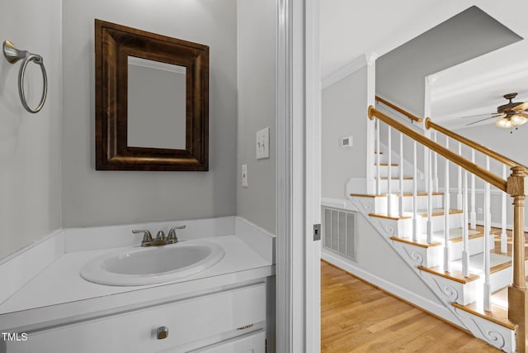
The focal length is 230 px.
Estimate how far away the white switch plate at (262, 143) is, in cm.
98.4
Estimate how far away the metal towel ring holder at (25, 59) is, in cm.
69.4
